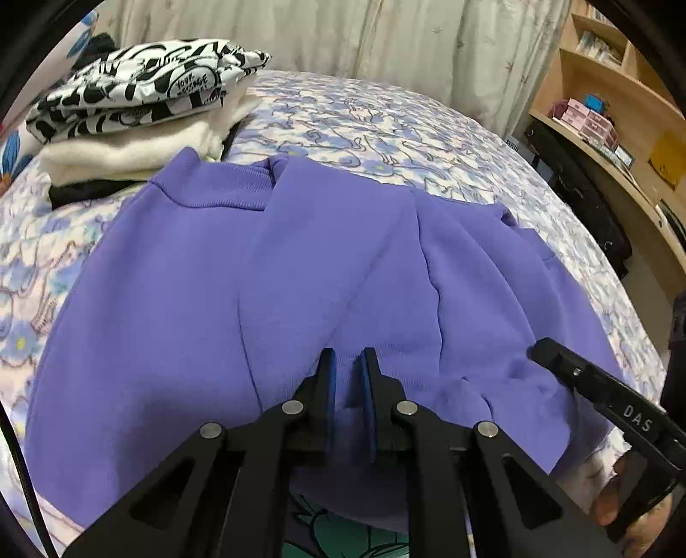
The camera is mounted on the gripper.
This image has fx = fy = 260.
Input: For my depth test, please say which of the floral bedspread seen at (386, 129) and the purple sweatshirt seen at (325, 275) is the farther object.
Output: floral bedspread
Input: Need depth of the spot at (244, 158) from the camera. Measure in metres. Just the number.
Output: 0.286
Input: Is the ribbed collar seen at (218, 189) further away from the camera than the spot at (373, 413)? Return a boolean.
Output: true
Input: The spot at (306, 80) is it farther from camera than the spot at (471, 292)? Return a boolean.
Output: true
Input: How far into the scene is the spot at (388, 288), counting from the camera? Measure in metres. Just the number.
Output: 0.150
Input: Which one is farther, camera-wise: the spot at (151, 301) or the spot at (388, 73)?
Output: spot at (388, 73)
